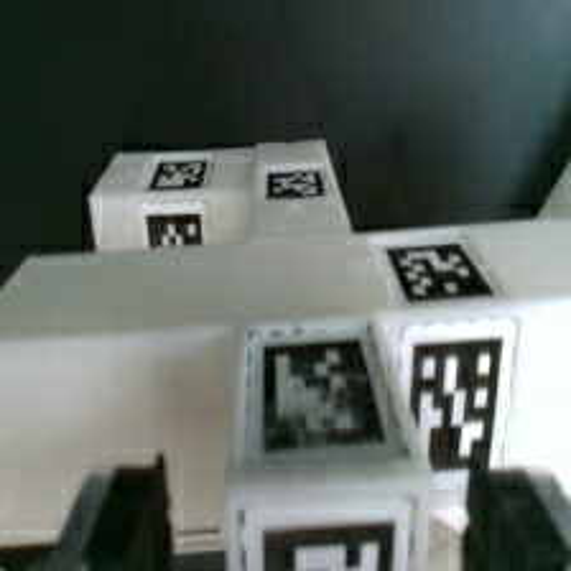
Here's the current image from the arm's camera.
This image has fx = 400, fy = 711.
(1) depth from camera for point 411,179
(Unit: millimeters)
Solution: Approx. 181mm
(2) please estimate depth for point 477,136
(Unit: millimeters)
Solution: Approx. 178mm
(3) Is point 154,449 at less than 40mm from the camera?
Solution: Nope
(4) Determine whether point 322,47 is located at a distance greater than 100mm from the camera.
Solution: Yep
